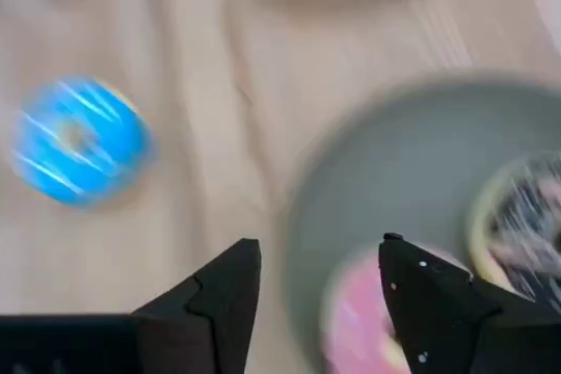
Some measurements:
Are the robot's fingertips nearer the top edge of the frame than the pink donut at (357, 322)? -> yes
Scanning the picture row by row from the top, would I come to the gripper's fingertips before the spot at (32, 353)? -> yes
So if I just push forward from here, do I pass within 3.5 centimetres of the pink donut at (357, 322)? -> no
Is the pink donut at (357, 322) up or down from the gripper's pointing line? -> down
